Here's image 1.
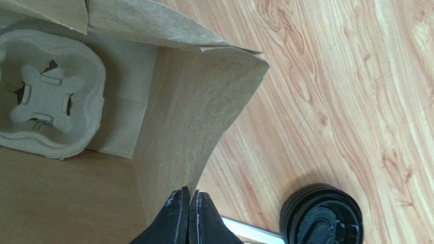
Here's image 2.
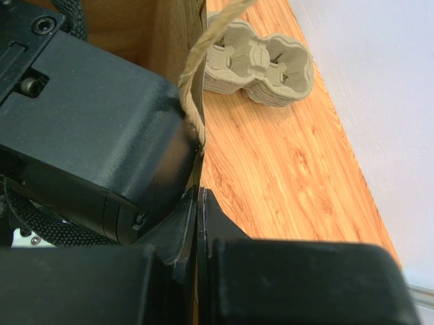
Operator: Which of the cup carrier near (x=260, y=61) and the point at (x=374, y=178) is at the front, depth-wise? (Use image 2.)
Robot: The cup carrier near (x=260, y=61).
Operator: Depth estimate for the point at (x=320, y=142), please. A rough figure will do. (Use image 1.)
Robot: About 48cm.
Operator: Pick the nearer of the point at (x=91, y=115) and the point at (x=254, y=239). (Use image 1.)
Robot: The point at (x=91, y=115).
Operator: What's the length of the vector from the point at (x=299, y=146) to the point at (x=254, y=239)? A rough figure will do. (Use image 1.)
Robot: About 12cm.
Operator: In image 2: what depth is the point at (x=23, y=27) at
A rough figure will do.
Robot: About 9cm.
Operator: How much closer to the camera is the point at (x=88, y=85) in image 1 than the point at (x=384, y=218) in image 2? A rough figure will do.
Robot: 43cm.
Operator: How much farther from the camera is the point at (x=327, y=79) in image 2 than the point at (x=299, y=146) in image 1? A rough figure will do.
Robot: 17cm.
